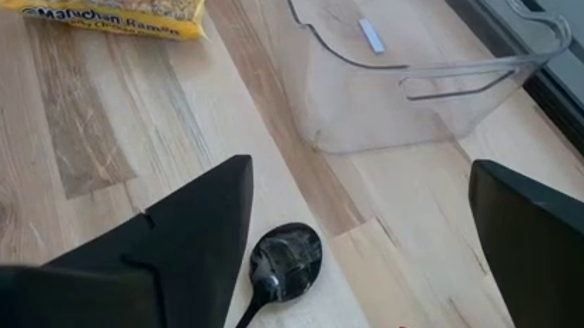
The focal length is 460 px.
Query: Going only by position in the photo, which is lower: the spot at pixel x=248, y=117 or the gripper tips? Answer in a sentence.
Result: In the photo, the gripper tips appear lower than the spot at pixel x=248, y=117.
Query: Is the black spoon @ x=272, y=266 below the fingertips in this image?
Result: Yes.
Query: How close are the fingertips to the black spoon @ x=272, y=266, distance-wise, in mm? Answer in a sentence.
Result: Distance from the claw tips to the black spoon @ x=272, y=266 is estimated at 170 mm.
